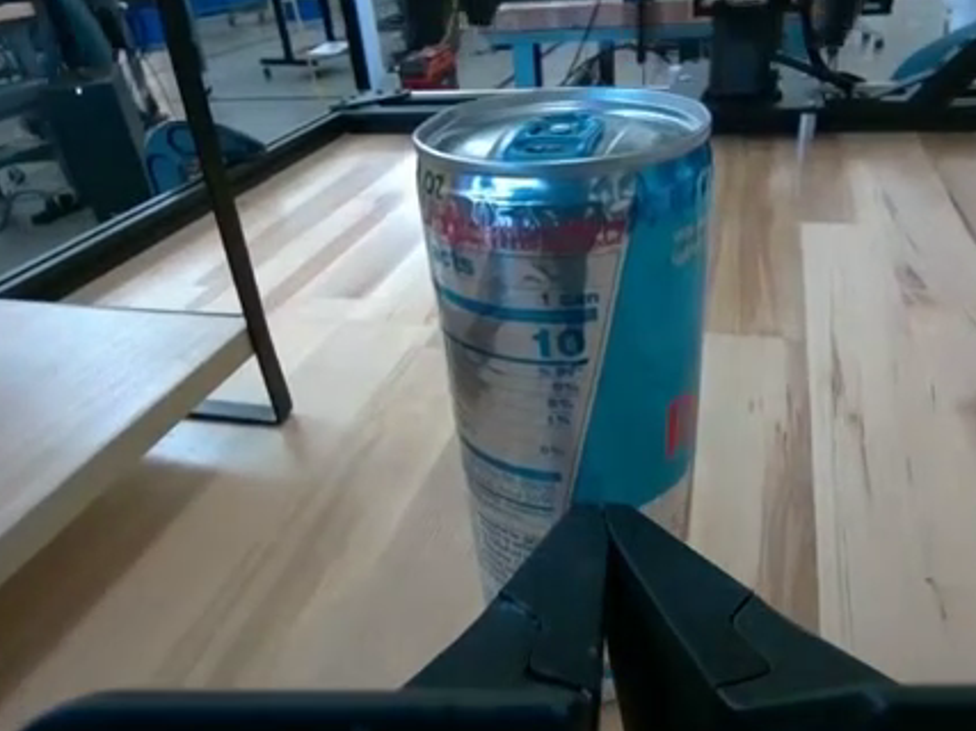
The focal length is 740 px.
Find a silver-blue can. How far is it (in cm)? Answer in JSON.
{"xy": [565, 172], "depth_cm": 11.1}
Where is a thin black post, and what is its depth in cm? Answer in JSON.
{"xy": [184, 58], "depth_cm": 23.3}
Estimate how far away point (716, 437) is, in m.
0.277
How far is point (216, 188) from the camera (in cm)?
25.4
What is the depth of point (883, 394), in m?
0.290
